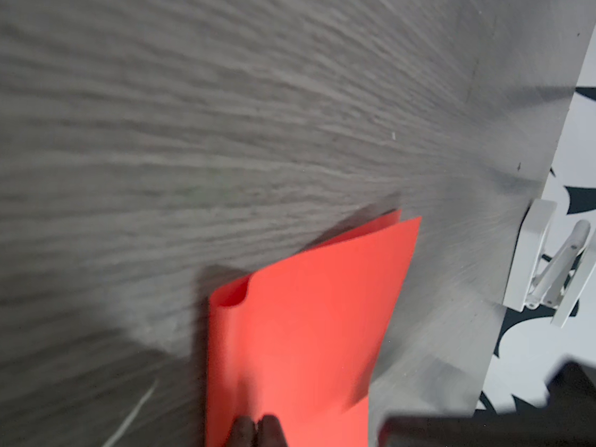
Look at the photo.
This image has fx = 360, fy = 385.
How much depth separates point 585,275 from point 536,325 (inches)? -> 6.0
How far from the camera would you say point 538,343 is (inches)? -> 26.4
Is point 255,378 more distant from the camera than 3 inches? Answer yes or no. -> Yes
